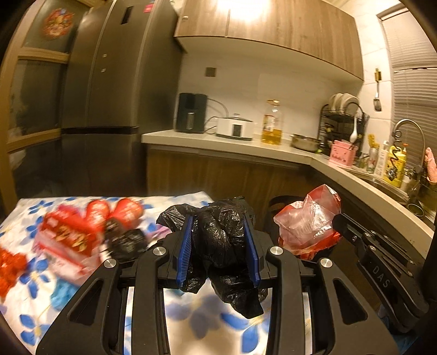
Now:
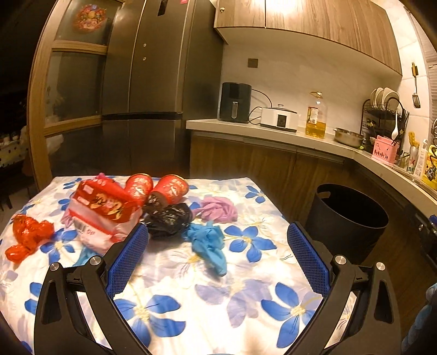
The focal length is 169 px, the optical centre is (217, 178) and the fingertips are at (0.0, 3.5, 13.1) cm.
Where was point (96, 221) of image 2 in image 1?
[64, 252]
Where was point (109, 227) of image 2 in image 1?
[76, 259]
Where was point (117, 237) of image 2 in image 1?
[84, 270]
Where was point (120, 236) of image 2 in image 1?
[87, 269]
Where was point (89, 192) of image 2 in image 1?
[53, 224]
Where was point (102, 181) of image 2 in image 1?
[65, 213]
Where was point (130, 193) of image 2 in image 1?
[91, 221]
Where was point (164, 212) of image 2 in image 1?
[122, 239]
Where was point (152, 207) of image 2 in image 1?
[111, 233]
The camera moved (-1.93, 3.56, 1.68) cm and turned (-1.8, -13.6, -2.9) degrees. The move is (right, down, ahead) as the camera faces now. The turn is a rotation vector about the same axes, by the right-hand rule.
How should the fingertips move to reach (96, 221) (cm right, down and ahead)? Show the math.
Same point in image 1: (64, 252)
Lens distortion: too large to triangulate
Estimated depth ≈ 20.5 cm
Right of the camera ≈ -18.5 cm
Down from the camera ≈ 6.5 cm
From the fingertips = (right, down, depth) - fingertips = (-18.5, 6.5, 20.5) - (0.0, 3.5, 13.1) = (-18.5, 3.0, 7.4) cm
Between the fingers? no
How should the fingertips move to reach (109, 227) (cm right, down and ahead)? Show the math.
Same point in image 1: (76, 259)
Lens distortion: too large to triangulate
Estimated depth ≈ 19.9 cm
Right of the camera ≈ -15.3 cm
Down from the camera ≈ 7.0 cm
From the fingertips = (right, down, depth) - fingertips = (-15.3, 7.0, 19.9) - (0.0, 3.5, 13.1) = (-15.3, 3.5, 6.8) cm
Between the fingers? no
